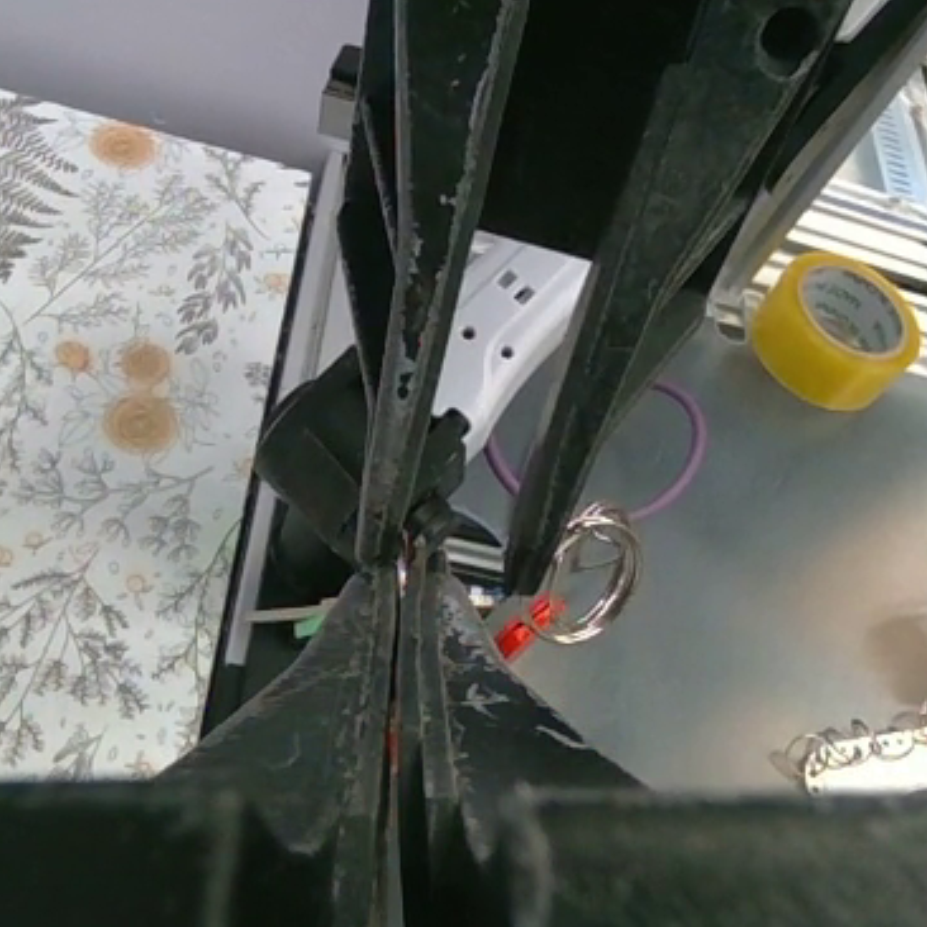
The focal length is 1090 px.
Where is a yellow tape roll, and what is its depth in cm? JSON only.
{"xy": [837, 340], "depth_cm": 72.0}
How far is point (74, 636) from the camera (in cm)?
51.8
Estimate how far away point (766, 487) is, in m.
0.695
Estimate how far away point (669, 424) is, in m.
0.702
